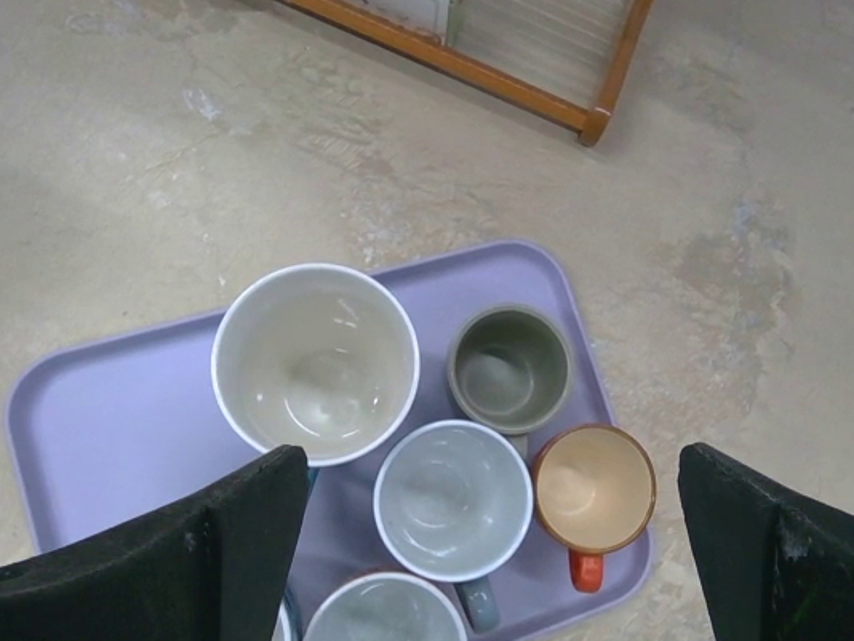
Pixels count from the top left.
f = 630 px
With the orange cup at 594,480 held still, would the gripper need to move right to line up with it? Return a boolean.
true
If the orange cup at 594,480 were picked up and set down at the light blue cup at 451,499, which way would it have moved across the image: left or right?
left
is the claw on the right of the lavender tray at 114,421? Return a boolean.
true
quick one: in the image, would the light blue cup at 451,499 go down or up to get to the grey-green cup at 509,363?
up
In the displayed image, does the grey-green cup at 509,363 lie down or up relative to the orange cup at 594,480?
up
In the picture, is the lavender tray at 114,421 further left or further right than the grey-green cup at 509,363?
left
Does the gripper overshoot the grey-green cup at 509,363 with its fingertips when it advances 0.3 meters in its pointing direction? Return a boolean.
true
